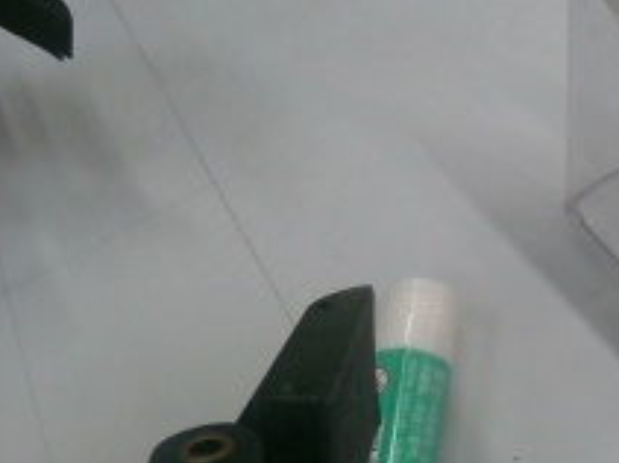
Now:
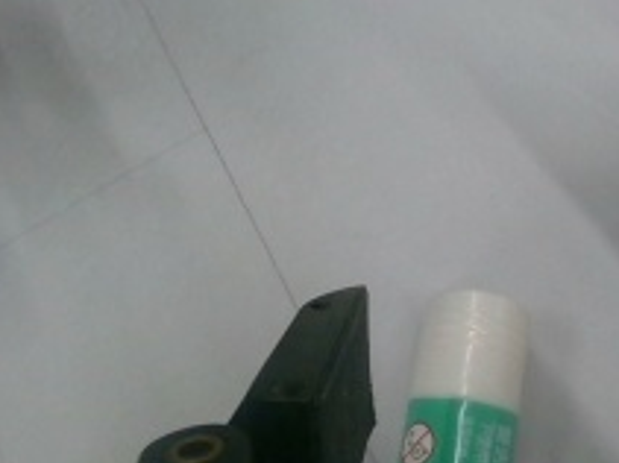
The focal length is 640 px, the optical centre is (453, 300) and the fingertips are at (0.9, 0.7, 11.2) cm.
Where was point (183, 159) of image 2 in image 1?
[196, 205]
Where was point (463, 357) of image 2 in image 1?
[406, 321]
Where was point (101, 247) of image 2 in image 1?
[128, 271]
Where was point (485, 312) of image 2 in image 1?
[425, 290]
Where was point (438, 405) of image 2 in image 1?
[392, 355]
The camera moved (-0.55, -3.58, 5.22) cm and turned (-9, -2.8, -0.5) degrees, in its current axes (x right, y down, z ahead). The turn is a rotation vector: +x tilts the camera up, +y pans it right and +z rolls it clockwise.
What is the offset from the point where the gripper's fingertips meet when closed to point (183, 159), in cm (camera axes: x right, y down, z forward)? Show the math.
Same point in image 1: (196, 205)
Lens distortion: small
With the camera's turn undone = (196, 205) rotated by (9, 2.8, 0.5) degrees = (224, 100)
Parallax in y = 100 - 159 = -59 px
Pixels from centre = 100 - 300 = -200 px
Depth = (focal length · move down - pixels from centre · move ahead) / parallax = (640 · (-3.58) - (-200) · 5.22) / (-59) = (-2291.2 - (-1044)) / (-59) = -1247.2 / (-59) = 21.1 cm
Right of the camera = (x - centre x) · depth / focal length = (183 - 453) · 21.1 / 640 = -8.9 cm
Down from the camera = (y - centre y) · depth / focal length = (159 - 300) · 21.1 / 640 = -4.6 cm
Offset = (right, down, depth) - fingertips = (-8.9, -4.6, 21.1) - (0.9, 0.7, 11.2) = (-9.8, -5.3, 9.9) cm
If I closed now, would that point be between the fingertips? no
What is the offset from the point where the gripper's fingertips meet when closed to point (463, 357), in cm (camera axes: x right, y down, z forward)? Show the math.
Same point in image 1: (406, 321)
Lens distortion: small
With the camera's turn undone = (406, 321) rotated by (9, 2.8, 0.5) degrees = (437, 220)
Parallax in y = 220 - 357 = -137 px
Pixels from centre = 220 - 300 = -80 px
Depth = (focal length · move down - pixels from centre · move ahead) / parallax = (640 · (-3.58) - (-80) · 5.22) / (-137) = (-2291.2 - (-417.6)) / (-137) = -1873.6 / (-137) = 13.7 cm
Right of the camera = (x - centre x) · depth / focal length = (463 - 453) · 13.7 / 640 = 0.2 cm
Down from the camera = (y - centre y) · depth / focal length = (357 - 300) · 13.7 / 640 = 1.2 cm
Offset = (right, down, depth) - fingertips = (0.2, 1.2, 13.7) - (0.9, 0.7, 11.2) = (-0.7, 0.5, 2.5) cm
If I closed now, would that point be between the fingertips? no
